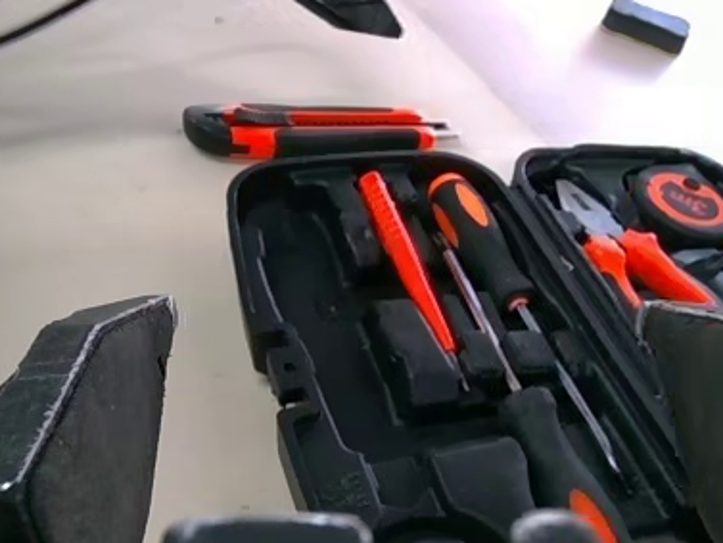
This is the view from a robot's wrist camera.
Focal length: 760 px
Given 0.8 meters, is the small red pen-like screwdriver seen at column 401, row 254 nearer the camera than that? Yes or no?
Yes.
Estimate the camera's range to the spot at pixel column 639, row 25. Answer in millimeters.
Estimated at 594 millimeters.
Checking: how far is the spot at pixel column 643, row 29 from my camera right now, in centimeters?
It's 59.4 centimeters away.
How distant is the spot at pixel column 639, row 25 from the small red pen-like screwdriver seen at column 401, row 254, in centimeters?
I'd say 37.7 centimeters.
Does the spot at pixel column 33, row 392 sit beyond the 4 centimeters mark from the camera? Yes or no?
Yes.
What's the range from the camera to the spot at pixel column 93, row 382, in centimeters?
Somewhere near 7.1 centimeters.
